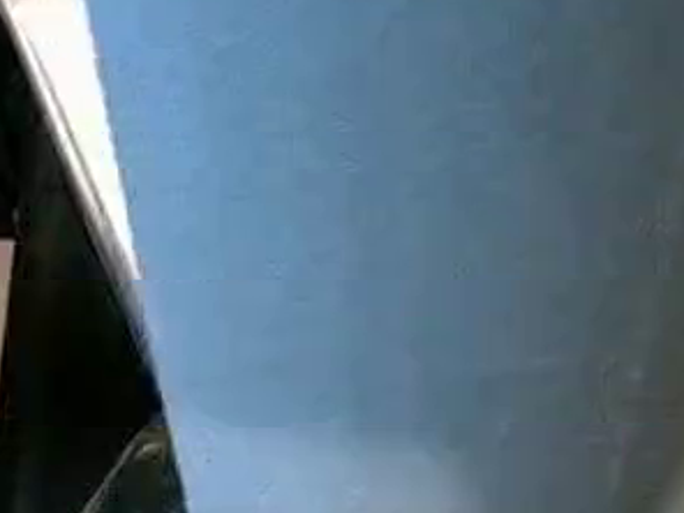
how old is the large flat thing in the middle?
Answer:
i can't tell its age from a photo.
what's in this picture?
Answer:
it's a blurry close view of a large, plain blue surface that gets greyer to the right, with a bright white strip and a dark area along the left side.
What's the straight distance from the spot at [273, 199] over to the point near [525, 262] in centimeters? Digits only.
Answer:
1.3
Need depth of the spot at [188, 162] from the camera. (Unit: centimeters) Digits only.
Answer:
4.8
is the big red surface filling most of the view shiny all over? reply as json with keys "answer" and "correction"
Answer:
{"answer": "no", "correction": "the big surface is blue, not red, and it looks mostly dull"}
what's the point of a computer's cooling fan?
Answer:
it moves hot air away so the parts inside don't overheat.
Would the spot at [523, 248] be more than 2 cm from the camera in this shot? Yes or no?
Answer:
Yes.
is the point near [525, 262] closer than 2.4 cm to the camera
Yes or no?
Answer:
No.
